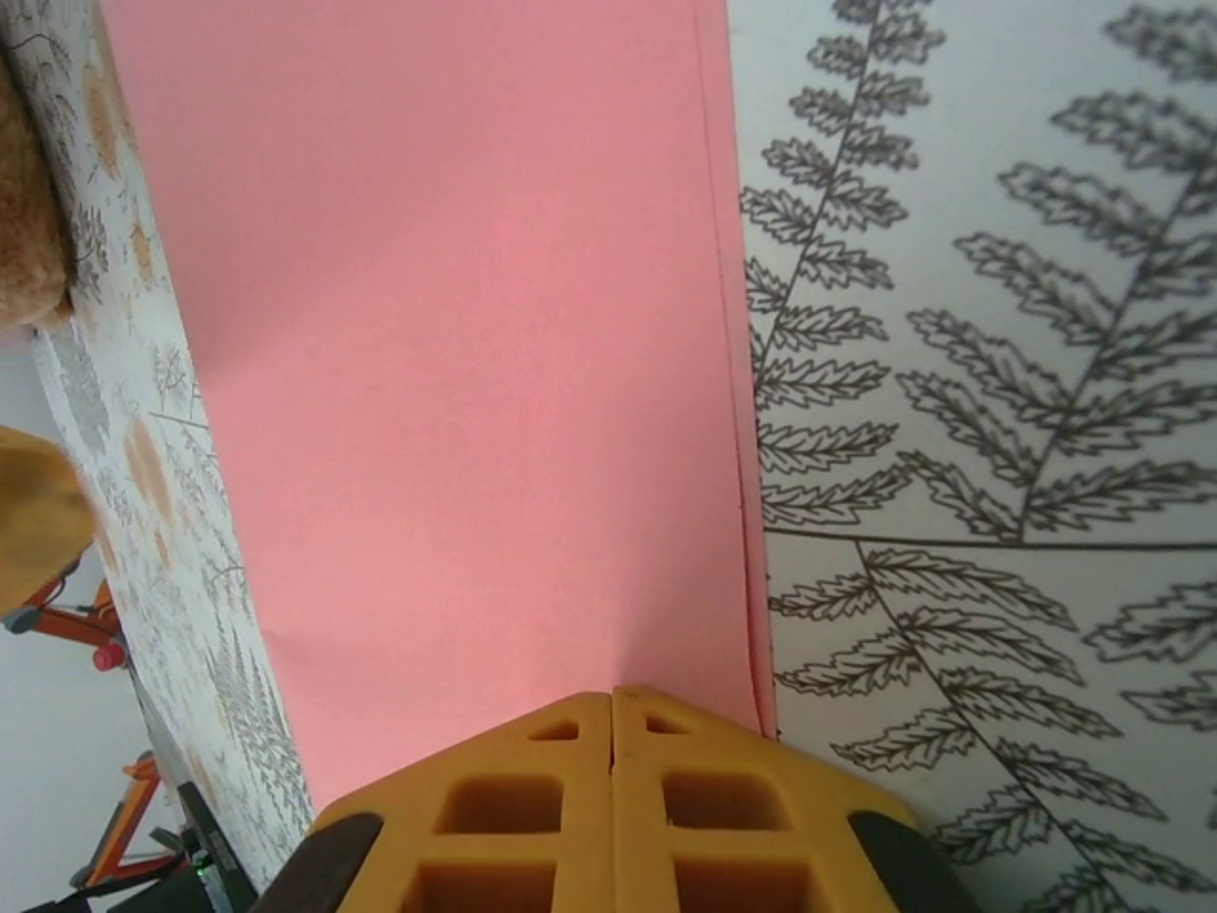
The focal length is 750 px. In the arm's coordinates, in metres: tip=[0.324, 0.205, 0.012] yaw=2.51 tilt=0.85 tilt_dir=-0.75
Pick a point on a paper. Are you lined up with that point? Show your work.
Paper: at (457, 343)
Going straight down, the gripper lands at: (624, 722)
Gap right in the picture ≈ -0.030 m
Gap up in the picture ≈ 0.044 m
Picture right, in the arm's axes = (cos(yaw), sin(yaw)) = (cos(2.51), sin(2.51)) = (-0.807, 0.590)
Picture up, in the arm's axes = (-sin(yaw), cos(yaw)) = (-0.590, -0.807)
Move = gap right × picture right + gap up × picture up = -0.030 × (-0.807, 0.590) + 0.044 × (-0.590, -0.807) = (-0.002, -0.053) m
Target = tip + move = (0.324, 0.205) + (-0.002, -0.053) = (0.322, 0.152) m
Length of the move = √((-0.002)² + (-0.053)²) = 0.053 m
Lined up (within 0.02 m)? 0.053 ≥ 0.02, so no
